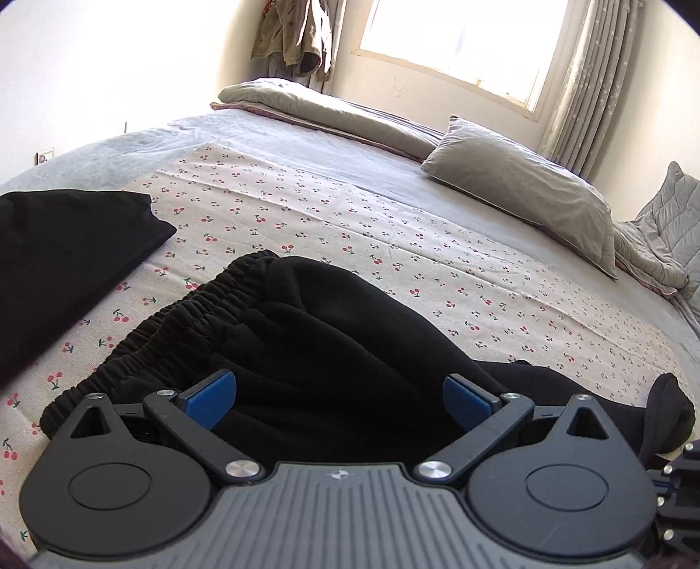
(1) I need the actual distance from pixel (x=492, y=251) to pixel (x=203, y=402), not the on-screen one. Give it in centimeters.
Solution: ~55.9 centimetres
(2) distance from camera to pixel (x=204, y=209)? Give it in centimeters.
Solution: ~38.9 centimetres
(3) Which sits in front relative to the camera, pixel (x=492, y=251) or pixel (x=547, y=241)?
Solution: pixel (x=492, y=251)
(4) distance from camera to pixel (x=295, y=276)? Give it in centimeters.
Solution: ~23.0 centimetres
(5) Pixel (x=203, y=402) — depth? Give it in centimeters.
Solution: ~10.5 centimetres
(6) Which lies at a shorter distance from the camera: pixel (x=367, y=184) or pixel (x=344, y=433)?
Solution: pixel (x=344, y=433)
